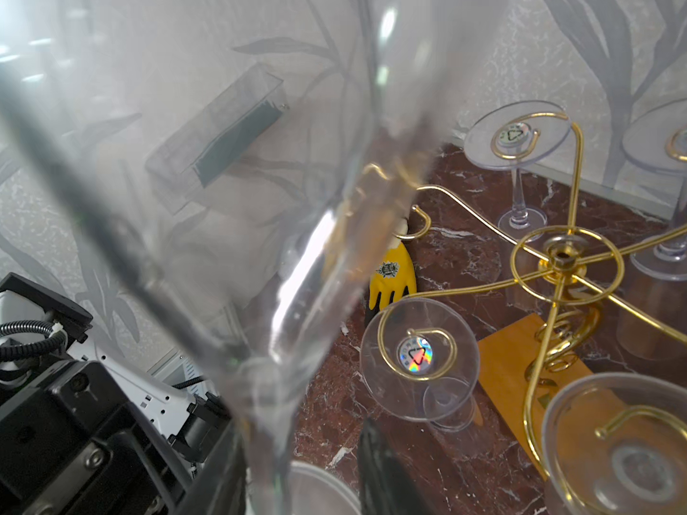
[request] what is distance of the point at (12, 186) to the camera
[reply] Approx. 475 millimeters.
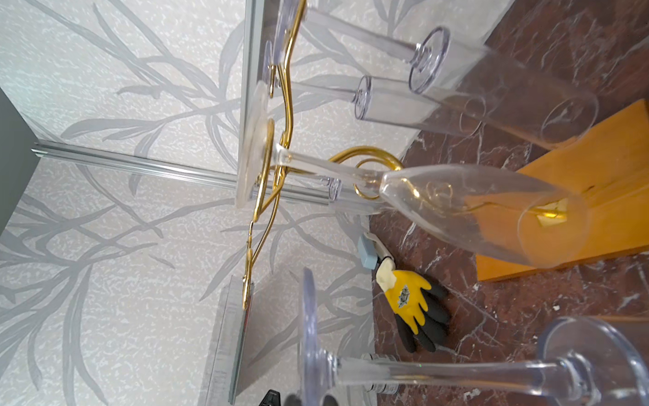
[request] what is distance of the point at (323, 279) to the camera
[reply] Approx. 872 millimeters.
